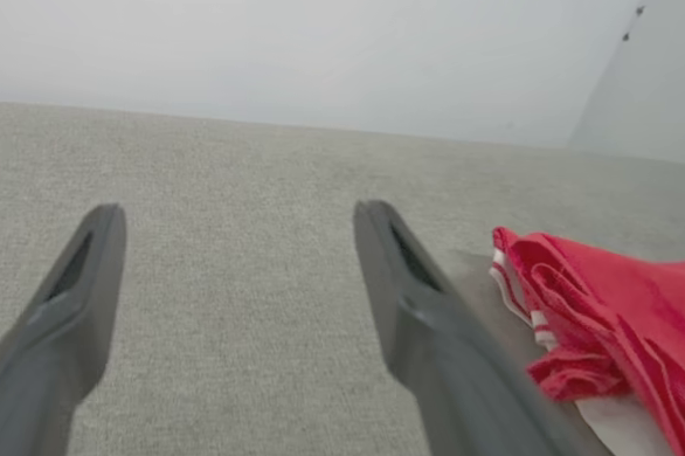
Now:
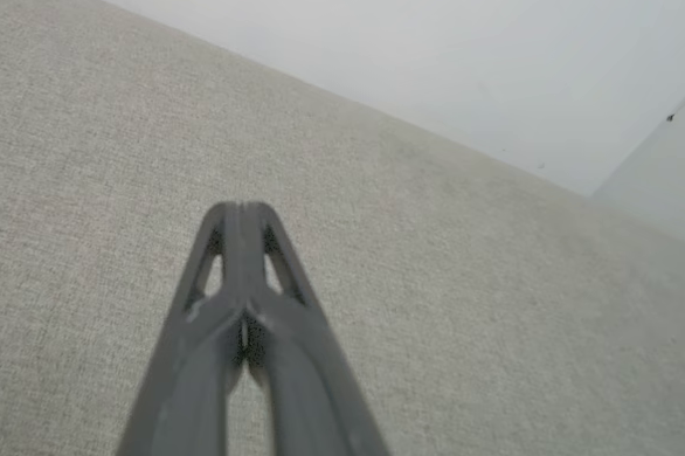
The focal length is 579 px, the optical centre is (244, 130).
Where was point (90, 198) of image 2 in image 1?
out of view
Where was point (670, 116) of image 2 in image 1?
[624, 35]
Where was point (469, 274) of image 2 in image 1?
hidden
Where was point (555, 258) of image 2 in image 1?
hidden
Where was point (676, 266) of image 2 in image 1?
[670, 202]
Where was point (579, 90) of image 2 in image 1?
[523, 38]
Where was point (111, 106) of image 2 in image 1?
out of view
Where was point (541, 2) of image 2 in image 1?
out of view
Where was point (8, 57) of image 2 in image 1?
out of view
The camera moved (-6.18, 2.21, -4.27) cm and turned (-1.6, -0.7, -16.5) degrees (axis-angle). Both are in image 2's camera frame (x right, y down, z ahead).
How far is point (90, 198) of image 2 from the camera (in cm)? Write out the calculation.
Match in image 1: out of view, so can't triangulate
Depth ~ 27.2 cm
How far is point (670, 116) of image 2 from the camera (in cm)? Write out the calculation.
Match in image 1: (624, 35)
Lens distortion: too large to triangulate
Depth ~ 78.9 cm
